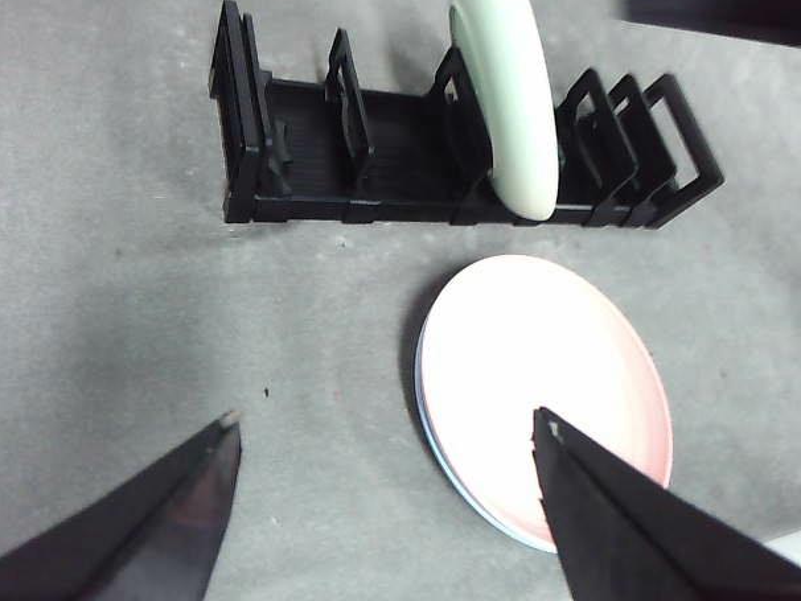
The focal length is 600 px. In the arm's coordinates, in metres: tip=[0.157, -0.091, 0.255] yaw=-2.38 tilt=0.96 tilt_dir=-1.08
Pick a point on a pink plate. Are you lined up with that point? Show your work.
Pink plate: pixel (520, 336)
Spot straight below the gripper: (228, 568)
Offset right in the image ≈ 0.191 m
Offset up in the image ≈ 0.163 m
Image right, in the arm's axes = (cos(yaw), sin(yaw)) = (cos(-2.38), sin(-2.38)) = (-0.724, -0.690)
Image up, in the arm's axes = (-sin(yaw), cos(yaw)) = (0.690, -0.724)
Move = offset right × image right + offset up × image up = 0.191 × (-0.724, -0.690) + 0.163 × (0.690, -0.724) = (-0.026, -0.250) m
Target = tip + move = (0.157, -0.091) + (-0.026, -0.250) = (0.131, -0.341) m
Length of the move = √((-0.026)² + (-0.250)²) = 0.251 m
Lined up (within 0.02 m)? 0.251 ≥ 0.02, so no
